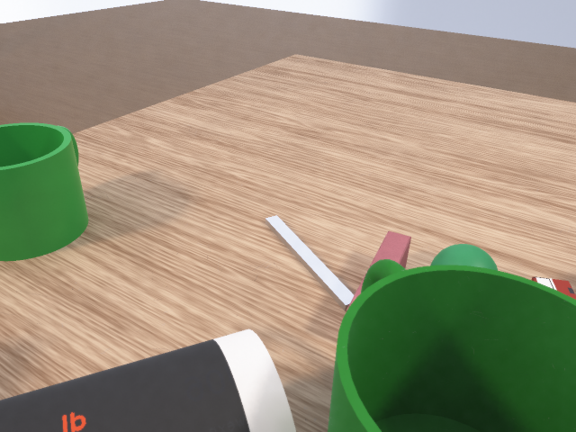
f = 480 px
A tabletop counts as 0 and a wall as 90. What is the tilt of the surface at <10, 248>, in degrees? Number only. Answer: 89
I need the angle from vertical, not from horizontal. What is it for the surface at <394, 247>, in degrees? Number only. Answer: 90
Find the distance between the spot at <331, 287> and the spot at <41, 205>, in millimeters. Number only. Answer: 196
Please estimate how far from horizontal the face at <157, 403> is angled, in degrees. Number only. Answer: 12
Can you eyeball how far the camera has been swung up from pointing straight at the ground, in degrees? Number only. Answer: 58
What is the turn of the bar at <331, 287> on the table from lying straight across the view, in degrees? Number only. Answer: 62
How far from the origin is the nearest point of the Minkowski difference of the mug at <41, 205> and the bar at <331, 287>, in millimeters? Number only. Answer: 134
